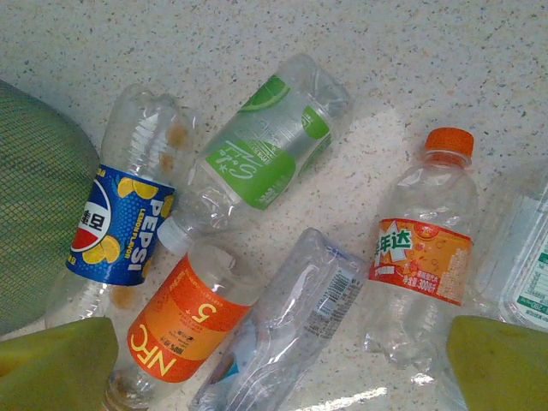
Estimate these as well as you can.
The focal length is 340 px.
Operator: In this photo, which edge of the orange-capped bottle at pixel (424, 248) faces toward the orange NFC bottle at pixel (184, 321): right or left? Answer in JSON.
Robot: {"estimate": "left"}
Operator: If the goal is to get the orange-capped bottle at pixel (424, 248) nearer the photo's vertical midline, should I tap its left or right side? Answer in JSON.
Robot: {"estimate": "right"}
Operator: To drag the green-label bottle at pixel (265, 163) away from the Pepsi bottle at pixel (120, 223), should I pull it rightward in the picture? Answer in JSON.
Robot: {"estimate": "yes"}
